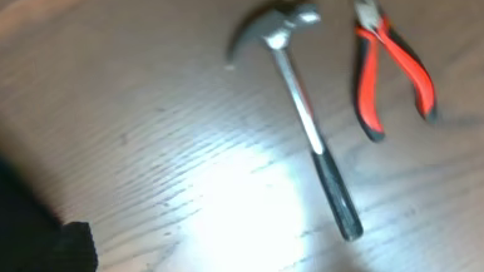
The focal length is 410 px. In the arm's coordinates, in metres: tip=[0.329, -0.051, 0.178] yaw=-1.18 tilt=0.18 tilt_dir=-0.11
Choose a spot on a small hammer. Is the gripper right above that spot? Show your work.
Small hammer: at (282, 16)
Spot straight below the gripper: (246, 84)
Error right in the image ≈ 0.023 m
Error up in the image ≈ 0.045 m
Image right, in the arm's axes = (cos(yaw), sin(yaw)) = (cos(-1.18), sin(-1.18)) = (0.381, -0.925)
Image up, in the arm's axes = (-sin(yaw), cos(yaw)) = (0.925, 0.381)
Move = error right × image right + error up × image up = 0.023 × (0.381, -0.925) + 0.045 × (0.925, 0.381) = (0.050, -0.004) m
New position = tip + move = (0.329, -0.051) + (0.050, -0.004) = (0.379, -0.055) m
Length of the move = √(0.050² + (-0.004)²) = 0.050 m
Lined up (within 0.02 m)? 0.050 ≥ 0.02, so no
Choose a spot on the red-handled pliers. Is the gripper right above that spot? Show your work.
Red-handled pliers: at (375, 31)
Spot straight below the gripper: (246, 84)
Error right in the image ≈ 0.084 m
Error up in the image ≈ 0.036 m
Image right, in the arm's axes = (cos(yaw), sin(yaw)) = (cos(-1.18), sin(-1.18)) = (0.381, -0.925)
Image up, in the arm's axes = (-sin(yaw), cos(yaw)) = (0.925, 0.381)
Move = error right × image right + error up × image up = 0.084 × (0.381, -0.925) + 0.036 × (0.925, 0.381) = (0.065, -0.064) m
New position = tip + move = (0.329, -0.051) + (0.065, -0.064) = (0.394, -0.115) m
Length of the move = √(0.065² + (-0.064)²) = 0.091 m
Lined up (within 0.02 m)? 0.091 ≥ 0.02, so no
